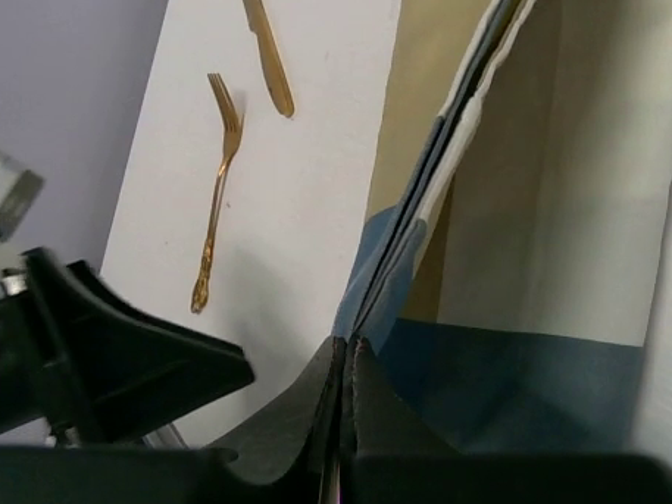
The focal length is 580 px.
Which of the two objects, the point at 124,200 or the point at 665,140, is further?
the point at 124,200

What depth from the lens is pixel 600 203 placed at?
0.244m

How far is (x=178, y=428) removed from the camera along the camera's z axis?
1.720 ft

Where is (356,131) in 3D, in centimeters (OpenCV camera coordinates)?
(1.4, -7.8, 37.9)

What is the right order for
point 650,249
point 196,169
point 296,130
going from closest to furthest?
point 650,249, point 296,130, point 196,169

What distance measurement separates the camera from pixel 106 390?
0.281m

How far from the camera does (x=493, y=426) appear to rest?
0.262 metres

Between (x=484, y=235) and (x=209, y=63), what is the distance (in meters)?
0.375

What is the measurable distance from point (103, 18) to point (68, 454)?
2.413 ft

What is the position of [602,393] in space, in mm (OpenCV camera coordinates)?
(111, 59, 230)

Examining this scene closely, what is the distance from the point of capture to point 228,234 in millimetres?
493

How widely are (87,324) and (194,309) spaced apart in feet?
0.788

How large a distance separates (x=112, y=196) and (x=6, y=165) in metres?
0.460

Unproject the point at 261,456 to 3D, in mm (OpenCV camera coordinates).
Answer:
(-10, 26, 73)

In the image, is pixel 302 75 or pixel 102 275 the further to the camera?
pixel 102 275

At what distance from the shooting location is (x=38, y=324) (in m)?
0.286

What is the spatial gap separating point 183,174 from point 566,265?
417 millimetres

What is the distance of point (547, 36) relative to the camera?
27.2 cm

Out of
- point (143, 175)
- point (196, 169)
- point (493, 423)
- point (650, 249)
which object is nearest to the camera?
point (650, 249)

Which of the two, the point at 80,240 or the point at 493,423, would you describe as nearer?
the point at 493,423

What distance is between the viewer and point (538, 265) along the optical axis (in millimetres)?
262

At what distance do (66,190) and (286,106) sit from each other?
0.398 m

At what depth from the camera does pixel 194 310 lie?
52.0cm
